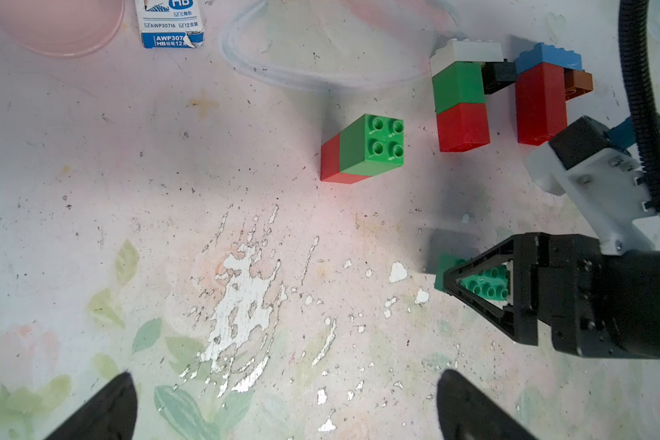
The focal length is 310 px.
1. Which side of the photo is the small blue brick at (543, 54) not on, left or right?
left
2. Splitting the image down the middle, would the right piece hold more or less of the dark green oblong lego brick at (458, 86) than the left piece?
more
3. If I crop the image to keep only what lies left of the gripper, will the small blue brick at (543, 54) still be in the crop?
no
